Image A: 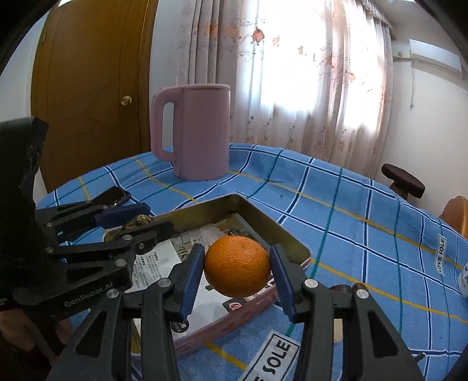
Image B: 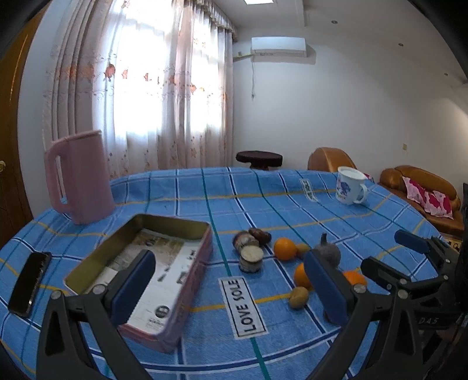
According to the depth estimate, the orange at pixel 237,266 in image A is 104 millimeters from the camera.
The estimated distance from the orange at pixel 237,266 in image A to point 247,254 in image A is 10 millimeters.
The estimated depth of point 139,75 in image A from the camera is 710 millimeters.
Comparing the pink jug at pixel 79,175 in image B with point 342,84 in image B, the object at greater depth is point 342,84 in image B.
